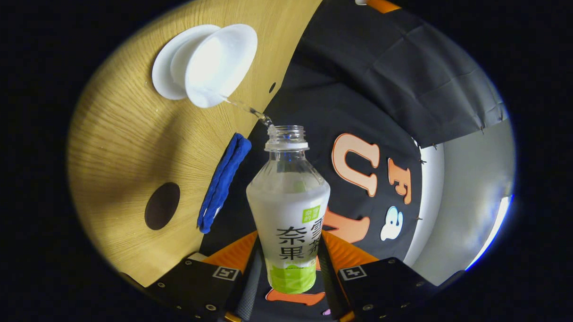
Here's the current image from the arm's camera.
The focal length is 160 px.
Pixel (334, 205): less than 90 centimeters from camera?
Yes
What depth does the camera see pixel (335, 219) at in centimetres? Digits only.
51.7
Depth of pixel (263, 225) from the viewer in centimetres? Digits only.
8.9
